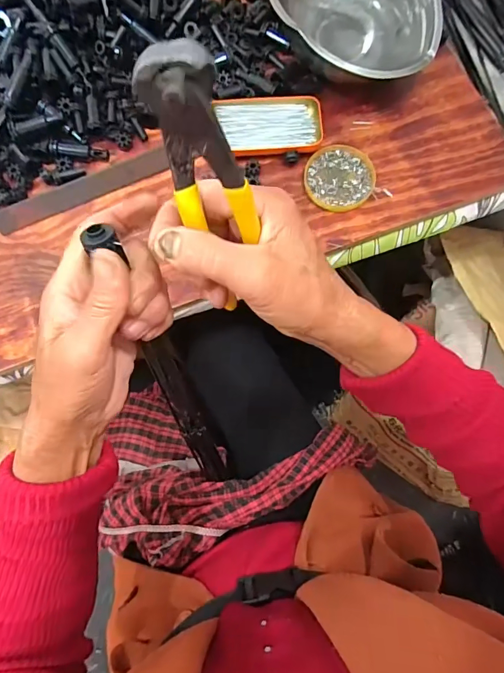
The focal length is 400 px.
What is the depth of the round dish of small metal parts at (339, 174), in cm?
48.5
